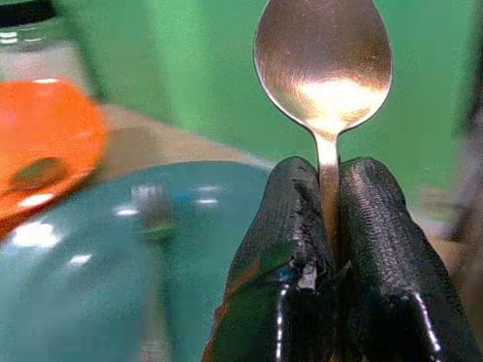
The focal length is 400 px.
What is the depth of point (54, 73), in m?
0.51
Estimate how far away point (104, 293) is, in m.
0.26
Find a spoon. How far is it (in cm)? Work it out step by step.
Position in the image: (323, 51)
Opposite edges: (288, 116), (390, 72)
Apparent size = √((390 − 288)² + (116 − 72)²) = 111 px
Physical size ≈ 3.5 cm
Depth = focal length × physical size / apparent size = 400 × 3.5 / 111 = 12.6 cm
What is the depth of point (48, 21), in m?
0.49
